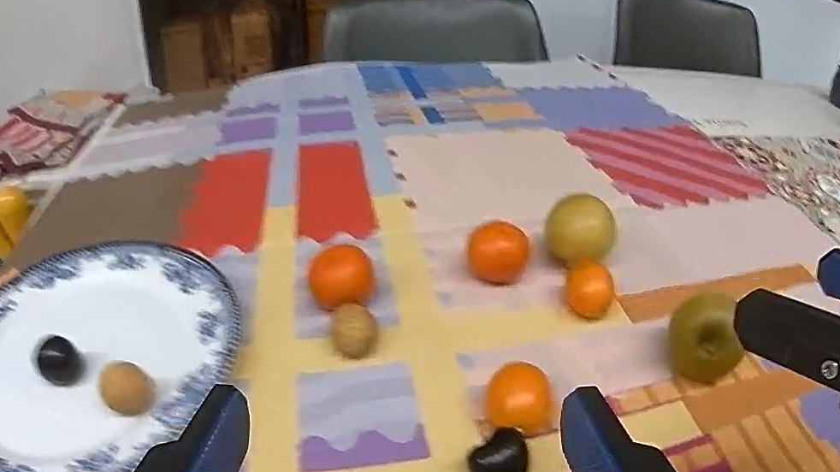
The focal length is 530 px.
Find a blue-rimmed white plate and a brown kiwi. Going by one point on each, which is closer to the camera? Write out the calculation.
Blue-rimmed white plate: at (9, 446), depth ≈ 20.9 cm
Brown kiwi: at (356, 331), depth ≈ 27.3 cm
Depths: 20.9 < 27.3
Closer to the camera: blue-rimmed white plate
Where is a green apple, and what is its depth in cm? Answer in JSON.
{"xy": [706, 337], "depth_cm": 24.2}
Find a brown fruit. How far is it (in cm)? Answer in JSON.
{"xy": [127, 388], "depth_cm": 23.0}
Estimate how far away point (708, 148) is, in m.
0.523
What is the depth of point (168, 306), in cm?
30.7
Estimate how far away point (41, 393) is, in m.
0.244
